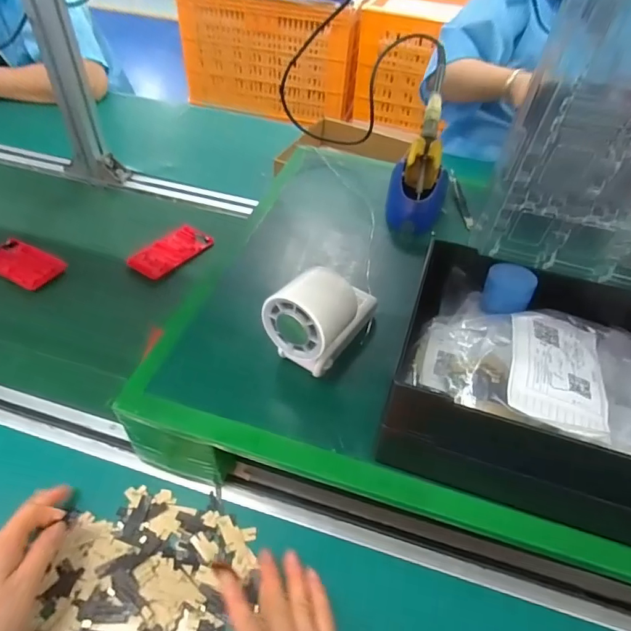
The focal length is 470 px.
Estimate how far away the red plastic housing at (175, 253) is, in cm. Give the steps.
Endpoints: (137, 273), (202, 232)
Physical size ~ 11.5 cm
Size in pixels = sqrt((202 - 137)**2 + (273 - 232)**2) = 77 px
Distance from the camera = focal length * physical size / size in pixels = 470 * 11.5 / 77 = 70.2 cm
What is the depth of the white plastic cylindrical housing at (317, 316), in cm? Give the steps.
Endpoints: (347, 281), (279, 356)
Physical size ~ 9.3 cm
Size in pixels = sqrt((347 - 279)**2 + (356 - 281)**2) = 101 px
Distance from the camera = focal length * physical size / size in pixels = 470 * 9.3 / 101 = 43.3 cm
